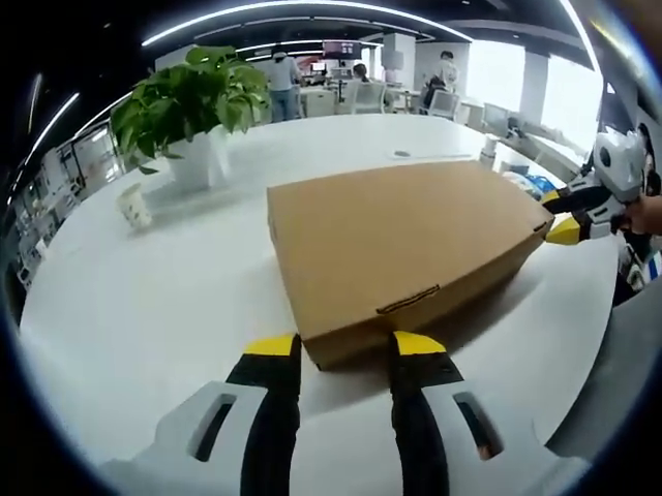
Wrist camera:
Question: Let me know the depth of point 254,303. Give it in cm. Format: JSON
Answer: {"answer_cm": 21.2}

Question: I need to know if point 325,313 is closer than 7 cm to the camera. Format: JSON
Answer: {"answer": false}

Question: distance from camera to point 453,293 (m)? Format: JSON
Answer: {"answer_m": 0.130}

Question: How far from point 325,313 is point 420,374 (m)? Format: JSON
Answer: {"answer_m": 0.055}

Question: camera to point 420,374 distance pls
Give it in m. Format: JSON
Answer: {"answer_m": 0.068}

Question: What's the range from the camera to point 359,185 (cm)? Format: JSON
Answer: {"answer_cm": 19.0}

